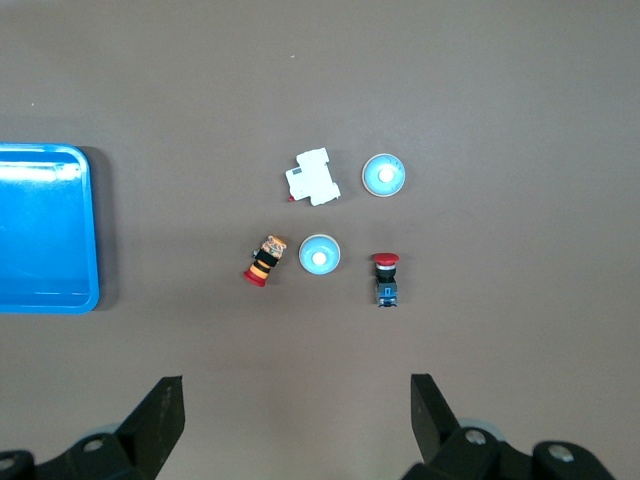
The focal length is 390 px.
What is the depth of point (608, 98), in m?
0.564
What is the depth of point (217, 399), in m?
0.659
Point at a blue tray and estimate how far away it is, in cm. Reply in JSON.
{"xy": [47, 234], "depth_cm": 61.7}
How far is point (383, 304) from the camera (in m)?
0.591
